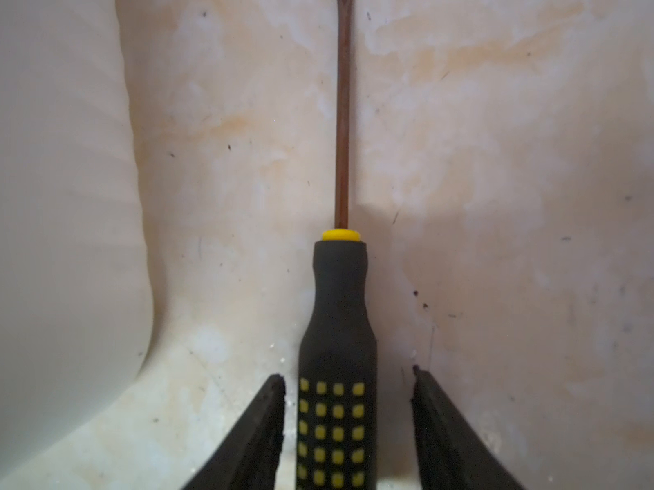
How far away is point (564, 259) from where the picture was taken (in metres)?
0.088

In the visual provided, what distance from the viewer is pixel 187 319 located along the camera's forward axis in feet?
0.389

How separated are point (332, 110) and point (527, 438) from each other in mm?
128

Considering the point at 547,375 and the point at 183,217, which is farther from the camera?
the point at 183,217

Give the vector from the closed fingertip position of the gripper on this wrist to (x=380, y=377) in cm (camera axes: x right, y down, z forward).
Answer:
(1.5, -0.3, 0.5)

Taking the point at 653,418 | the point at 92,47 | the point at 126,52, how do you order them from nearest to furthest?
the point at 653,418, the point at 92,47, the point at 126,52

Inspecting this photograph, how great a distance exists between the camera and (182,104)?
4.80 inches

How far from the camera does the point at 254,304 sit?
4.40 inches

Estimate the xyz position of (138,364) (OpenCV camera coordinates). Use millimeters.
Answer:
(-77, 46, 119)

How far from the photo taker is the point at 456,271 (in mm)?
95

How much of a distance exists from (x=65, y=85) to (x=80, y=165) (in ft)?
0.079

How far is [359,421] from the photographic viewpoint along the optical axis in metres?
0.079

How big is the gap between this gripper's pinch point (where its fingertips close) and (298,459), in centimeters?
2.1

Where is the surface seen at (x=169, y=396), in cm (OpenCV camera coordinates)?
(-6.5, 5.9, 12.0)

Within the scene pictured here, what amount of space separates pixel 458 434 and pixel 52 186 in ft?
0.420

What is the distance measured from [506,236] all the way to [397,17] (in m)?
0.088

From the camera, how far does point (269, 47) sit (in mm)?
113

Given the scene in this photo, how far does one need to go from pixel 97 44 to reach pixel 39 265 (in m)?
0.082

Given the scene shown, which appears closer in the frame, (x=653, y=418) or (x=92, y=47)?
(x=653, y=418)

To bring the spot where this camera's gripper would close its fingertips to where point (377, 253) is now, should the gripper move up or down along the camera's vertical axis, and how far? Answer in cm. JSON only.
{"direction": "up", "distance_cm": 4.5}

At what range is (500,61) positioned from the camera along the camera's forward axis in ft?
0.310

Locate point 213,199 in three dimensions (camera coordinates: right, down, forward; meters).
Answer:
(-0.047, -0.018, 0.117)

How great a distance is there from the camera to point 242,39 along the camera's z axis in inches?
4.57

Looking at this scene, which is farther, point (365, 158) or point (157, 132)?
point (157, 132)

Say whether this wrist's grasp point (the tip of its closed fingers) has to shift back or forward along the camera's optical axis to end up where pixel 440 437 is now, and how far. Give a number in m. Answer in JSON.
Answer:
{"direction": "back", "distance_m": 0.026}

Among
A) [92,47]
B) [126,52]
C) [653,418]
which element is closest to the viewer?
[653,418]

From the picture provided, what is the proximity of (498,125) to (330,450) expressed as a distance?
0.113 metres
